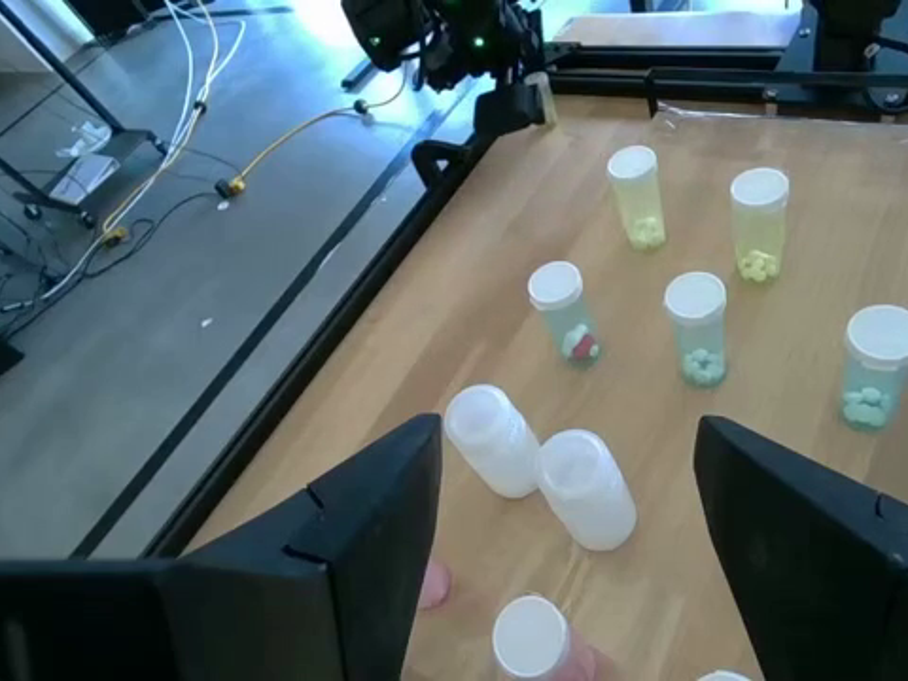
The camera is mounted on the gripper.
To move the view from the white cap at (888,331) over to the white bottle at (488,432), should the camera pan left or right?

left

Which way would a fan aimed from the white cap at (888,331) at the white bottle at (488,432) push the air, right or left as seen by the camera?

left

